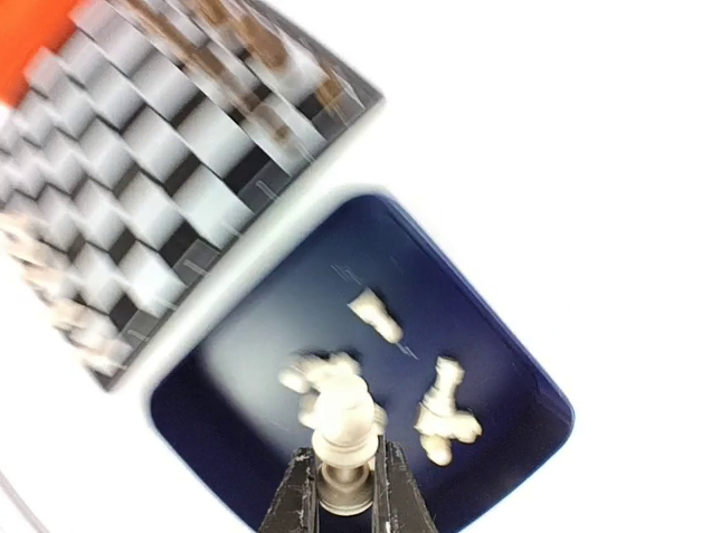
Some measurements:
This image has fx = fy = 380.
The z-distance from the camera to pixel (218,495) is 7in.
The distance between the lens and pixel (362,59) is 9in.
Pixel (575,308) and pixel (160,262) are 11in apart.
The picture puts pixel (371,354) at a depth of 9in.
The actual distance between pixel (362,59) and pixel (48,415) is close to 15in.
